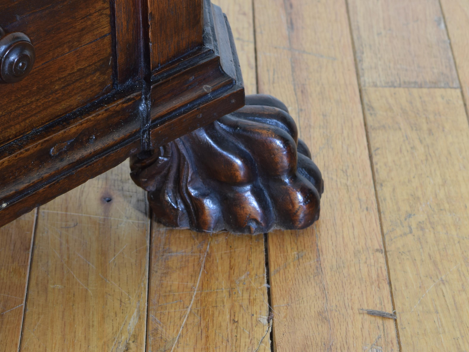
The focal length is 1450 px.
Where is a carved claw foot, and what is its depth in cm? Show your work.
Position in the image: (235, 174)
Opposite edges: (137, 182), (315, 165)
Apparent size = √((315 - 137)² + (182 - 165)²) = 179 px
Real size ≈ 11.9 cm
Distance = focal length × real size / apparent size = 1450 × 11.9 / 179 = 96.4 cm
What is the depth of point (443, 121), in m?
1.068
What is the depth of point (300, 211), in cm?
96.3
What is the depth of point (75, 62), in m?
0.847
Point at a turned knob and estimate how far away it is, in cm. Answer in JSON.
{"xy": [3, 53], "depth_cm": 79.2}
